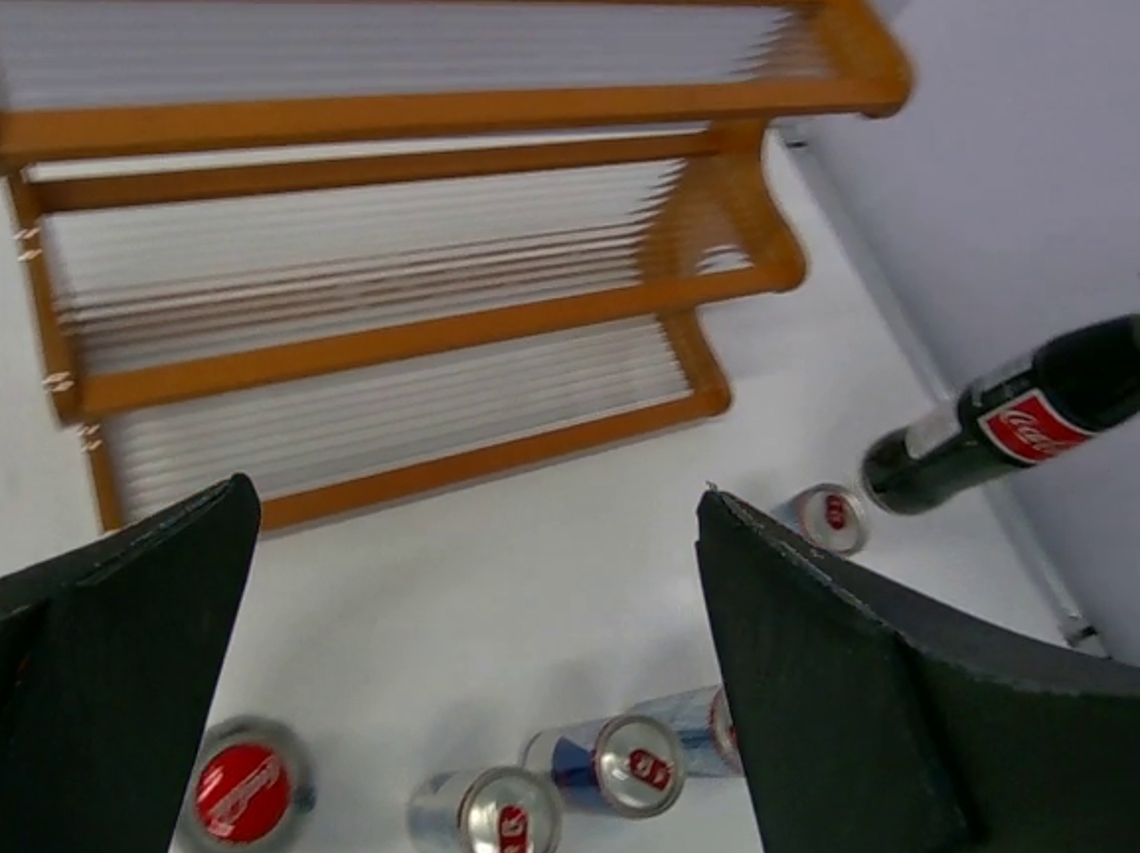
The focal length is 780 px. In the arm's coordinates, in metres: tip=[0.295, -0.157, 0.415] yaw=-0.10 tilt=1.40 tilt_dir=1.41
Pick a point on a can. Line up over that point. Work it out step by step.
Can: at (619, 763)
Going straight down, the gripper lands at: (298, 734)
Offset right in the image ≈ 0.157 m
Offset up in the image ≈ -0.020 m
Image right, in the arm's axes = (cos(yaw), sin(yaw)) = (cos(-0.10), sin(-0.10)) = (0.995, -0.100)
Image up, in the arm's axes = (-sin(yaw), cos(yaw)) = (0.100, 0.995)
Move = offset right × image right + offset up × image up = 0.157 × (0.995, -0.100) + (-0.020) × (0.100, 0.995) = (0.154, -0.036) m
New position = tip + move = (0.295, -0.157) + (0.154, -0.036) = (0.449, -0.193) m
Length of the move = √(0.154² + (-0.036)²) = 0.158 m
Lined up before the move (within 0.02 m)? 0.158 ≥ 0.02, so no
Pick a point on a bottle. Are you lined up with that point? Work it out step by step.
Bottle: at (1071, 387)
Going straight down, the gripper lands at: (298, 734)
Offset right in the image ≈ 0.382 m
Offset up in the image ≈ 0.170 m
Image right, in the arm's axes = (cos(yaw), sin(yaw)) = (cos(-0.10), sin(-0.10)) = (0.995, -0.100)
Image up, in the arm's axes = (-sin(yaw), cos(yaw)) = (0.100, 0.995)
Move = offset right × image right + offset up × image up = 0.382 × (0.995, -0.100) + 0.170 × (0.100, 0.995) = (0.397, 0.131) m
New position = tip + move = (0.295, -0.157) + (0.397, 0.131) = (0.692, -0.026) m
Length of the move = √(0.397² + 0.131²) = 0.418 m
Lined up (within 0.02 m)? 0.418 ≥ 0.02, so no
